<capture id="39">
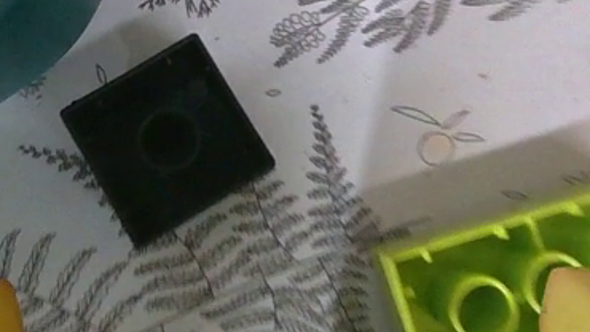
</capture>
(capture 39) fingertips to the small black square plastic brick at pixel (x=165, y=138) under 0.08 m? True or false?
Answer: True
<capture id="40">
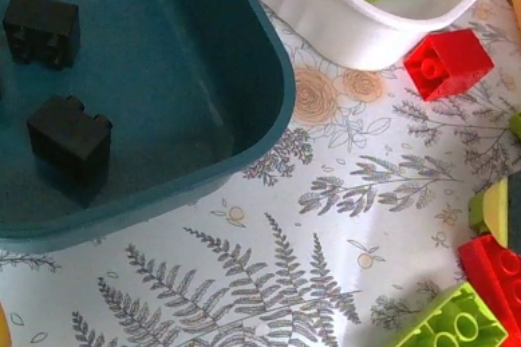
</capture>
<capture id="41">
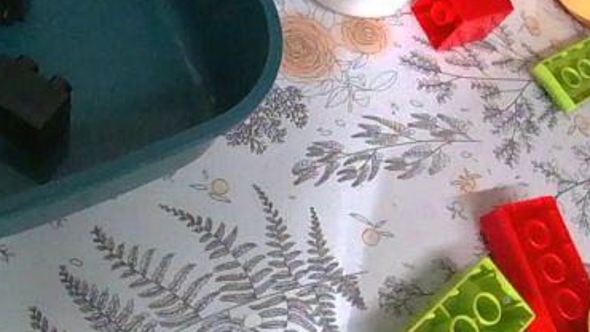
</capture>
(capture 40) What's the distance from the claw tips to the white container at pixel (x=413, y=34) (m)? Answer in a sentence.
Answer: The distance separating the white container at pixel (x=413, y=34) from the fingertips is 0.230 m.
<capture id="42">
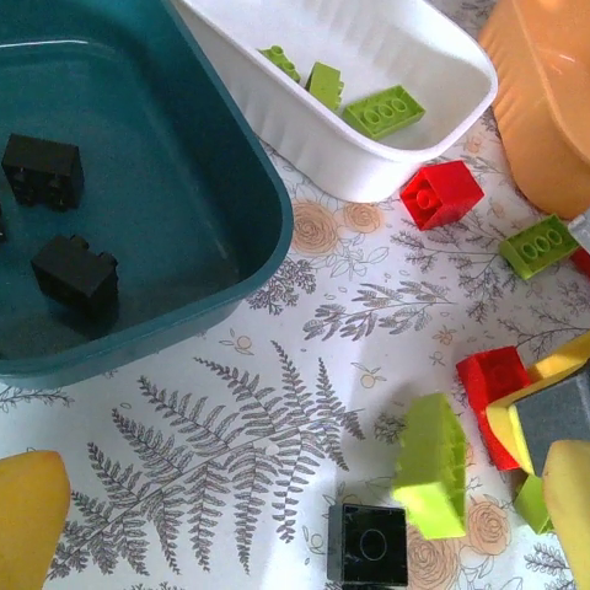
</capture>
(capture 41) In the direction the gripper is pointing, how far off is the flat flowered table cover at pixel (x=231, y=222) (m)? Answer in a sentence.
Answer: The axial distance from the jaws to the flat flowered table cover at pixel (x=231, y=222) is 0.147 m.
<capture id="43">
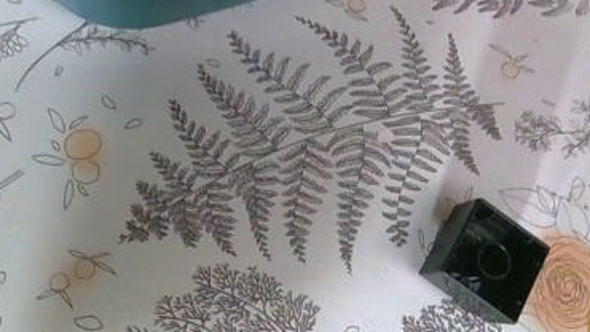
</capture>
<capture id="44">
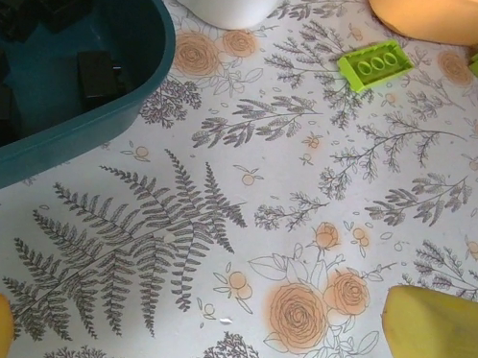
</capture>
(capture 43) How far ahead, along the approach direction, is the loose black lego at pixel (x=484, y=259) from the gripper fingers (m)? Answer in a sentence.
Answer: The along-axis distance from the fingertips to the loose black lego at pixel (x=484, y=259) works out to 0.099 m.
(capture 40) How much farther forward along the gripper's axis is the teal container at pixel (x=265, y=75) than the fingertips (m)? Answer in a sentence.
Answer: The forward distance from the fingertips along the approach axis to the teal container at pixel (x=265, y=75) is 0.167 m.
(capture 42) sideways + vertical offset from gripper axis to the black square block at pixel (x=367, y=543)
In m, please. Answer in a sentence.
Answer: Lining up the fingers on the black square block at pixel (x=367, y=543) means moving them 0.030 m right and 0.119 m down.
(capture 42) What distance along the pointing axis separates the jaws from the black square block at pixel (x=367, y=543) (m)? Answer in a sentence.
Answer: Depth-wise, along the approach, the black square block at pixel (x=367, y=543) lies in front of the fingers by 0.073 m.
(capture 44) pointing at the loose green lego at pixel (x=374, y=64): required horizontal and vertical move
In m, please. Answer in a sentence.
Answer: For a straight-on approach to the loose green lego at pixel (x=374, y=64), shift the end effector 0.155 m right and 0.016 m up.
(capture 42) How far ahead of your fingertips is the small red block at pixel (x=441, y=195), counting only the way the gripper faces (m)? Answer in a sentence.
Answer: The axial distance from the jaws to the small red block at pixel (x=441, y=195) is 0.240 m.
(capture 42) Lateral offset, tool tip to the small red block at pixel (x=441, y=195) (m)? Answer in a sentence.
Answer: The side offset from the fingertips to the small red block at pixel (x=441, y=195) works out to 0.093 m right.
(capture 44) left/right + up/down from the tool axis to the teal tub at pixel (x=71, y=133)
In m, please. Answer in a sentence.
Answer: Aligning the claw with the teal tub at pixel (x=71, y=133) in the gripper's own frame takes 0.055 m left and 0.014 m up.
